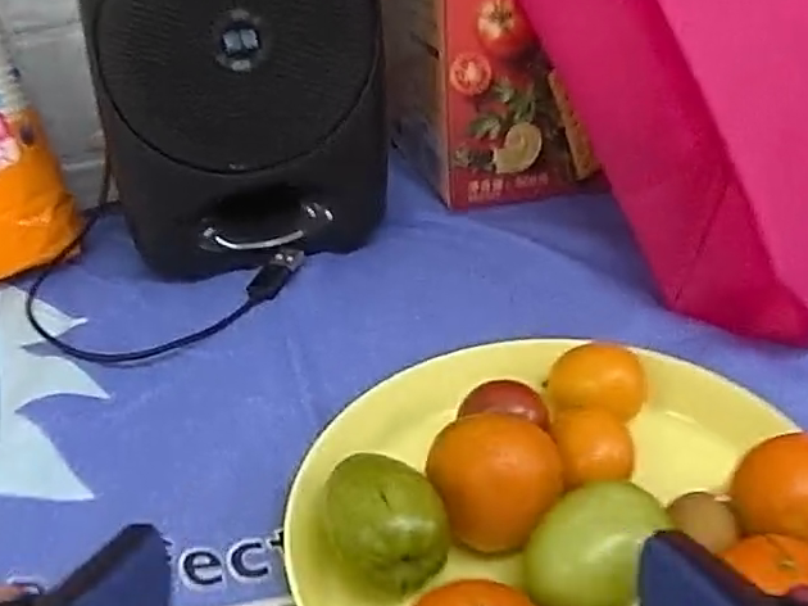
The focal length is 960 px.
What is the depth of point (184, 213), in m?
0.414
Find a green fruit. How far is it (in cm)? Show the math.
Location: (384, 523)
Edges: (337, 563), (430, 483)
Size in pixels = √((430 - 337)² + (563 - 483)²) = 123 px
Physical size ≈ 3.6 cm
Distance = focal length × physical size / size in pixels = 960 × 3.6 / 123 = 28.1 cm
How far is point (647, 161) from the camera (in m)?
0.380
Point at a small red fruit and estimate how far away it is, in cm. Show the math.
Location: (505, 401)
Edges: (469, 395), (546, 407)
Size in pixels = √((546 - 469)² + (407 - 395)²) = 78 px
Physical size ≈ 2.7 cm
Distance = focal length × physical size / size in pixels = 960 × 2.7 / 78 = 33.2 cm
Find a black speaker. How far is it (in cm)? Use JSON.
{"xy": [231, 17], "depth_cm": 37.5}
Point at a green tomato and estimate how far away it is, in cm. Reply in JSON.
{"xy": [595, 550], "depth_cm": 25.8}
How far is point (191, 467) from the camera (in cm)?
33.0
